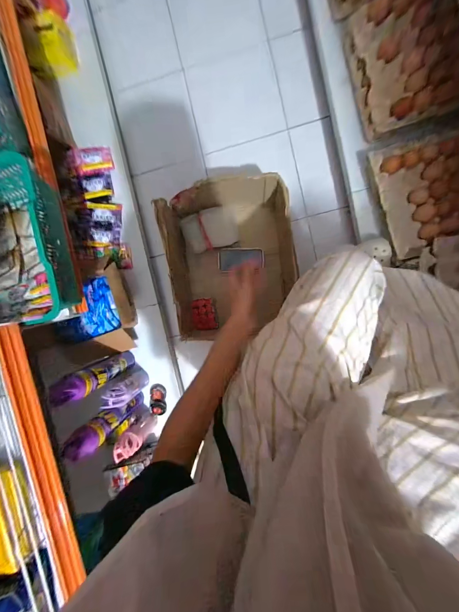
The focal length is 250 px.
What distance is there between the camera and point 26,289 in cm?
48.5

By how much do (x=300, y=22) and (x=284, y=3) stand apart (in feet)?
0.226

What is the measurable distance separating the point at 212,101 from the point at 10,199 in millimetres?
695

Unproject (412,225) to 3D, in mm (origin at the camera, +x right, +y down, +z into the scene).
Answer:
(464, -205, 624)

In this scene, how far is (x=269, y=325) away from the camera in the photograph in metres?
0.417

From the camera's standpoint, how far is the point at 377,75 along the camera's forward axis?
24.09 inches

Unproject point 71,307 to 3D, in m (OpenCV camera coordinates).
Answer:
(-0.349, 0.003, 0.541)

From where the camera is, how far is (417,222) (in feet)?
2.027

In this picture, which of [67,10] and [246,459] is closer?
[246,459]

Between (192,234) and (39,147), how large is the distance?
1.411 feet

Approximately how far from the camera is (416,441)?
383 mm

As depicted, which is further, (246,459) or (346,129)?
(346,129)

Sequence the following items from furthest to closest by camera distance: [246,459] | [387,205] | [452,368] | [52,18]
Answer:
[52,18], [387,205], [452,368], [246,459]

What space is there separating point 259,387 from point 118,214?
713 millimetres

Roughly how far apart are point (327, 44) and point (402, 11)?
0.178 metres

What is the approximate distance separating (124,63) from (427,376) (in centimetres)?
148.5

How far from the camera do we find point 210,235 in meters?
0.796

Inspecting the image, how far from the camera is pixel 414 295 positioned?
558mm

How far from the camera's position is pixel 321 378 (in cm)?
36.1

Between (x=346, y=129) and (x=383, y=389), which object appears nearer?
(x=383, y=389)

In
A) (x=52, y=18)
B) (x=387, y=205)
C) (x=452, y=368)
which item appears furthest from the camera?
(x=52, y=18)

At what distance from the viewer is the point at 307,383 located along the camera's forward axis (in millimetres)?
359

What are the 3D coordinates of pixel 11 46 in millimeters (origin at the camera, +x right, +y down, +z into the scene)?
(-471, -561, 531)
